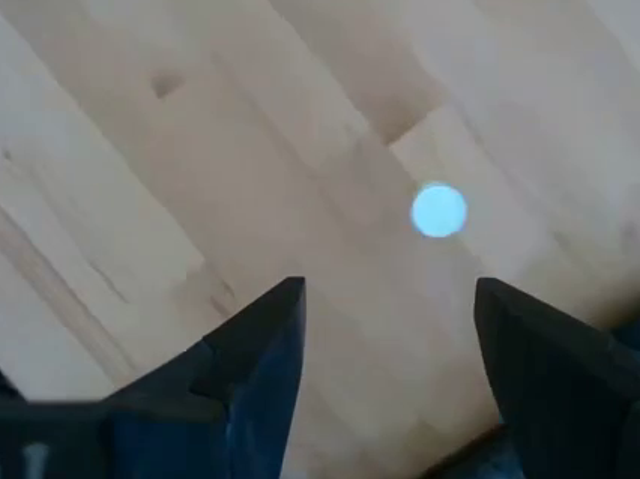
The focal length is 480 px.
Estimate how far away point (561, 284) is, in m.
0.299
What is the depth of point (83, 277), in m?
0.344
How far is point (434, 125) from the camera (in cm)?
29.4
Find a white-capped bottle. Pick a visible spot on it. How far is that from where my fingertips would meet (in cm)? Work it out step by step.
Where the fingertips would meet: at (400, 292), depth ≈ 10.9 cm
White-capped bottle: at (439, 210), depth ≈ 30.1 cm
Ahead = object depth − fingertip depth = 30.1 − 10.9 = 19.2 cm
Right of the fingertips ≈ 4.3 cm
Down from the fingertips ≈ -1.8 cm
Total distance = √(ahead² + right² + down²) = √(19.2² + 4.3² + (-1.8)²) = 19.8 cm
